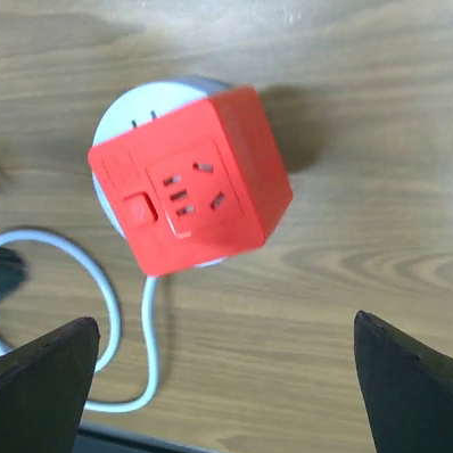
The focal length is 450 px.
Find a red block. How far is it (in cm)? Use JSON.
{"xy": [196, 187], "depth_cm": 17.0}
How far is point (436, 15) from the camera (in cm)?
19.5
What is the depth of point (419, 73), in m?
0.207
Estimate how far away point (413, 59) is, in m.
0.205
